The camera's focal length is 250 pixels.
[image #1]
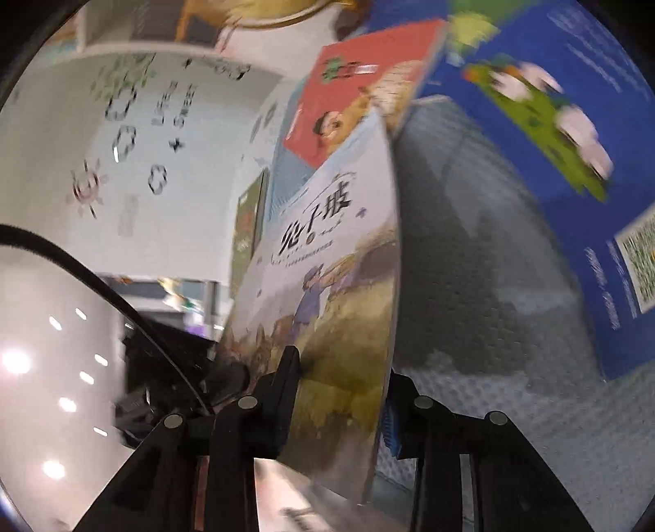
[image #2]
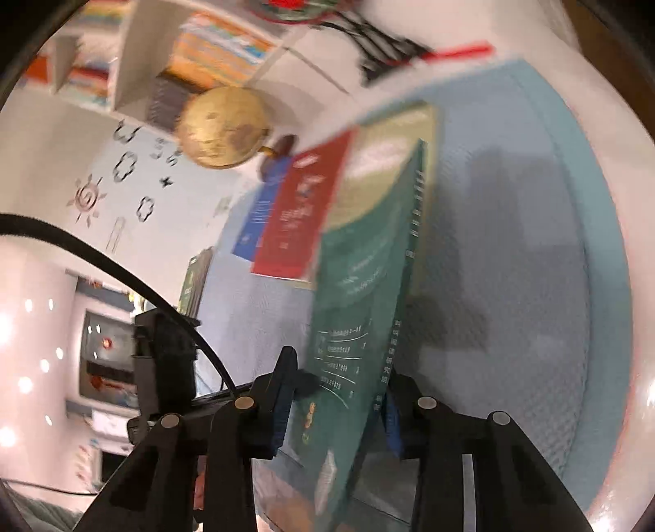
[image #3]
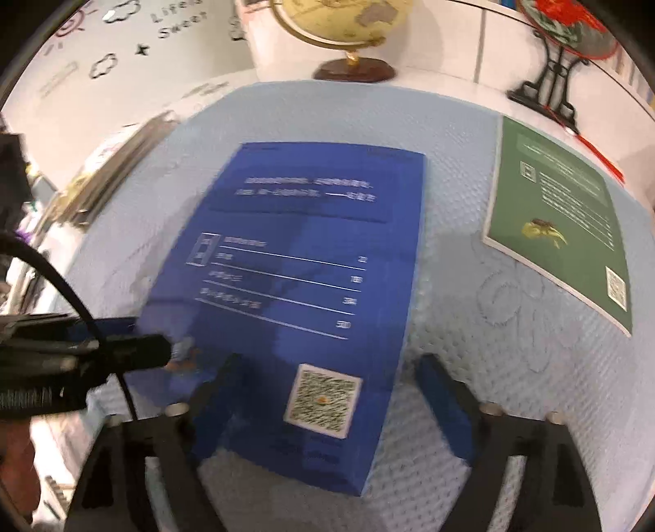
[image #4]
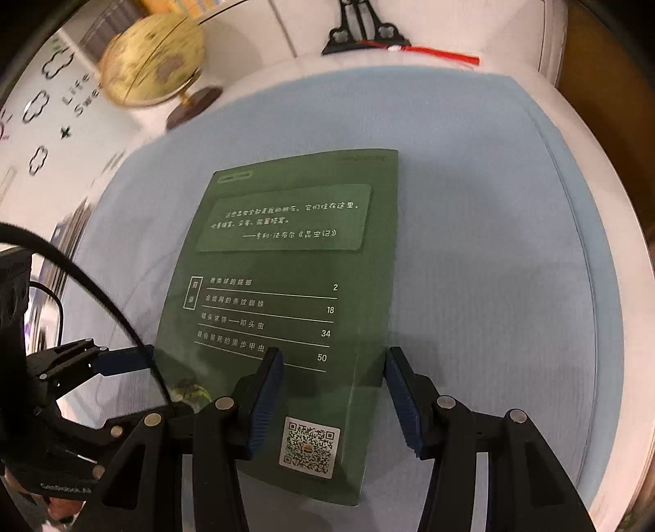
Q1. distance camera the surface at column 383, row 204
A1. 15.0 centimetres

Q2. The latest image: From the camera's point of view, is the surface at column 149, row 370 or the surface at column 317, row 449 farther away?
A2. the surface at column 149, row 370

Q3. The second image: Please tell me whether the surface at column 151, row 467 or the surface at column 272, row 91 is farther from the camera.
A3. the surface at column 272, row 91

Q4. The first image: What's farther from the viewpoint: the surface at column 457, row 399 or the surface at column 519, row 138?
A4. the surface at column 457, row 399

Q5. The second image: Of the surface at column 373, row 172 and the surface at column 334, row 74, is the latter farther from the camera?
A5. yes

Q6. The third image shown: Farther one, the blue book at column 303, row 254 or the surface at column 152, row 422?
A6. the blue book at column 303, row 254

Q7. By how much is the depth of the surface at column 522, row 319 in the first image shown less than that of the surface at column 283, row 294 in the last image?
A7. 4.9 centimetres

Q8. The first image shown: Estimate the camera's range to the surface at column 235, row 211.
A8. 59.7 centimetres

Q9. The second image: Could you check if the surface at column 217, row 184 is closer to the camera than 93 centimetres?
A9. no

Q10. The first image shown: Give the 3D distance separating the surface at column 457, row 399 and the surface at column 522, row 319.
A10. 6.0 centimetres

